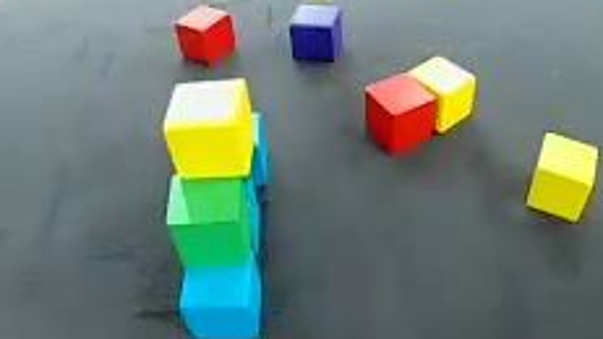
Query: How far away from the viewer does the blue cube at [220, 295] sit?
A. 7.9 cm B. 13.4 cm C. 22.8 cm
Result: C
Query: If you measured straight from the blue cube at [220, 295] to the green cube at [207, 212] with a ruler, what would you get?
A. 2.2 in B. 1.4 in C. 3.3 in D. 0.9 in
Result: B
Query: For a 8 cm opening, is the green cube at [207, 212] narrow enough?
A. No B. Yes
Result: B
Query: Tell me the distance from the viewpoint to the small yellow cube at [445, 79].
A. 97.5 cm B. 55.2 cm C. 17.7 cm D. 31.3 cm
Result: D
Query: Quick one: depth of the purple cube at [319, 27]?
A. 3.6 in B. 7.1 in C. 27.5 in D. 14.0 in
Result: D
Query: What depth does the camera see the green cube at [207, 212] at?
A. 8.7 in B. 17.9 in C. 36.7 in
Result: A
